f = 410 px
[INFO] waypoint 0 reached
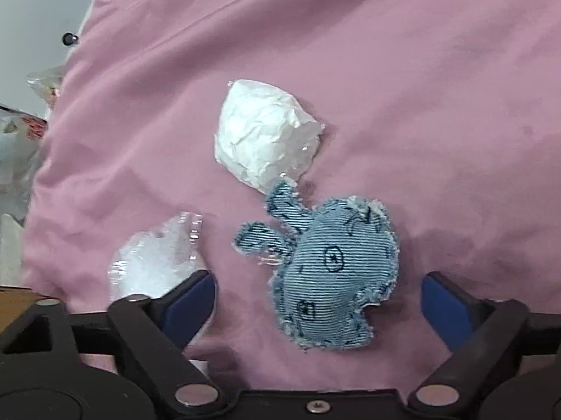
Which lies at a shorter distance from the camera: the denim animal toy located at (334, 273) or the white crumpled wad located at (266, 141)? Of the denim animal toy located at (334, 273) and the white crumpled wad located at (266, 141), the camera is closer to the denim animal toy.
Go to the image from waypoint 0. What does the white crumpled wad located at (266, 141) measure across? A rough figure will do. To fit around the white crumpled wad located at (266, 141), the fingers should spread 4 cm.
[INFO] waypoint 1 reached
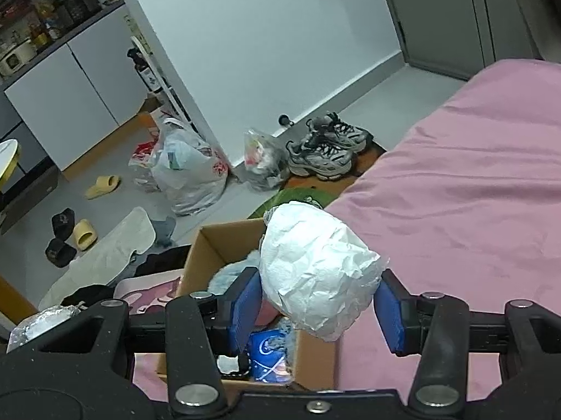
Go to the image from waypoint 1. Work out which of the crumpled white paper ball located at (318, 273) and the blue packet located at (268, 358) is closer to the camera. In the comparison between the crumpled white paper ball located at (318, 273) and the blue packet located at (268, 358), the closer to the camera is the crumpled white paper ball.
